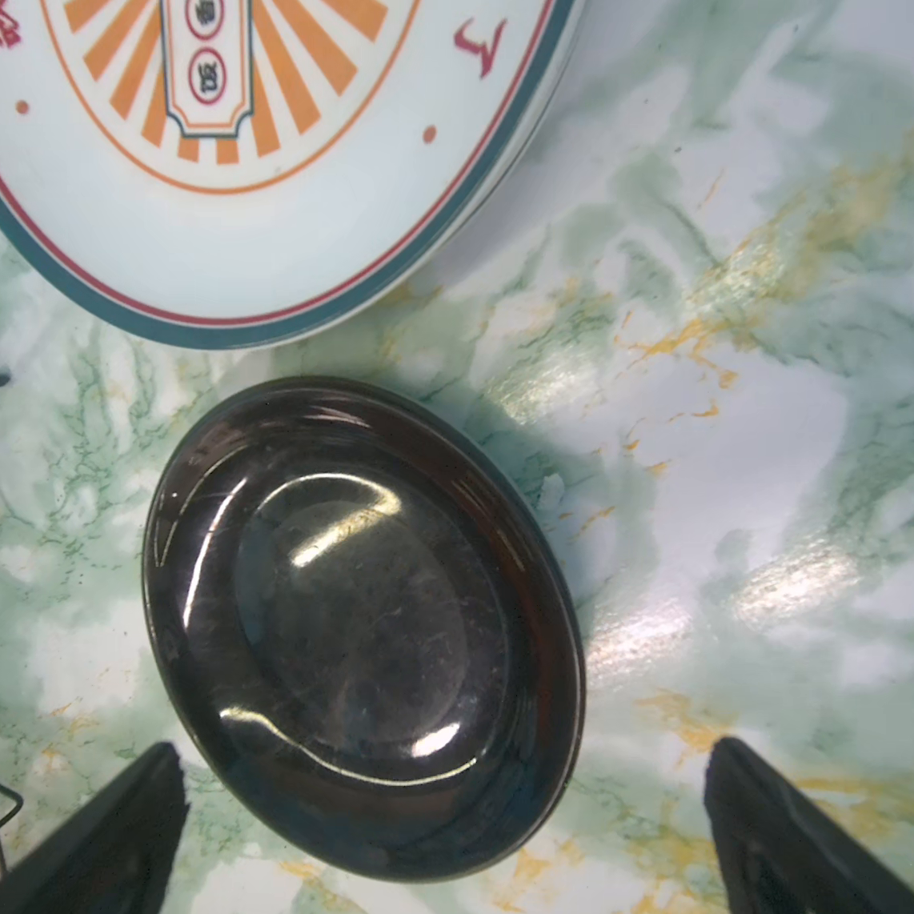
Horizontally, the gripper falls on this side of the small plate @ 226,158 in the photo: right
The sideways direction that takes the gripper away from the glossy black plate @ 359,599 is right.
Vertical direction in the photo, the small plate @ 226,158 to the glossy black plate @ 359,599: down.
